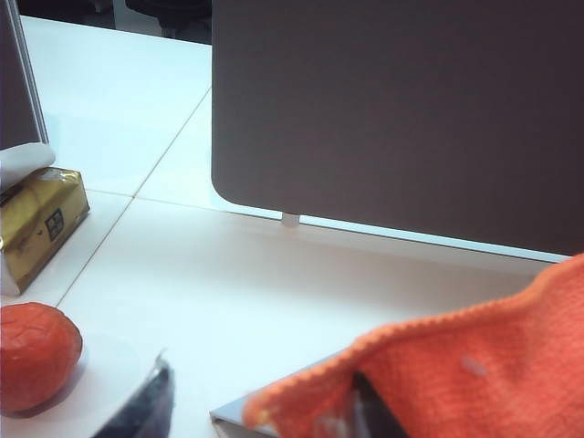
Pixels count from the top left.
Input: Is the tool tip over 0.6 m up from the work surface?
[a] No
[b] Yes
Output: a
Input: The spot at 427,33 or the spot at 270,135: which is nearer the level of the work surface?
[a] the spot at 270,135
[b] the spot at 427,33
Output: a
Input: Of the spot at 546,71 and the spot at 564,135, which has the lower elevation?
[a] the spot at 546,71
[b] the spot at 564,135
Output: b
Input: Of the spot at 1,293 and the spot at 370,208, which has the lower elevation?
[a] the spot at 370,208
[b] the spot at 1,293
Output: b
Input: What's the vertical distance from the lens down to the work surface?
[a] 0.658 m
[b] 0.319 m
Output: b
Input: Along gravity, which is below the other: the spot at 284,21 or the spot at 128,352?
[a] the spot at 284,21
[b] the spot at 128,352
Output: b
